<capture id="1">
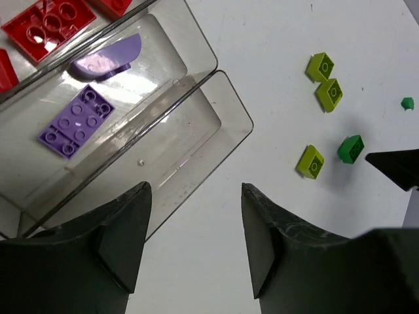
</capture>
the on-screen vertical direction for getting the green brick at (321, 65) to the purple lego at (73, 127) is down
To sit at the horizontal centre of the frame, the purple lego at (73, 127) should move right.
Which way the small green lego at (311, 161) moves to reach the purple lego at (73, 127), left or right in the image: left.
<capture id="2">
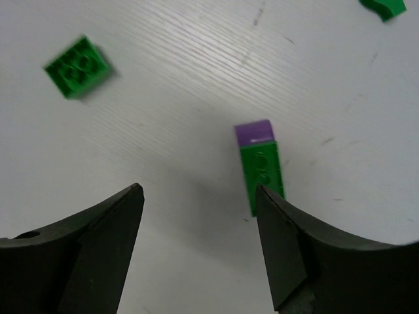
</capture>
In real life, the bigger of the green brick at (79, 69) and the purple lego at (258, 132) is the green brick.
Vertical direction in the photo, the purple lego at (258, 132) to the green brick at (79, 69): up.
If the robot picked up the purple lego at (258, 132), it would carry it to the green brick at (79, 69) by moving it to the left in the frame.
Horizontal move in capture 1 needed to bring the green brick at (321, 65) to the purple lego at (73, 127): left.
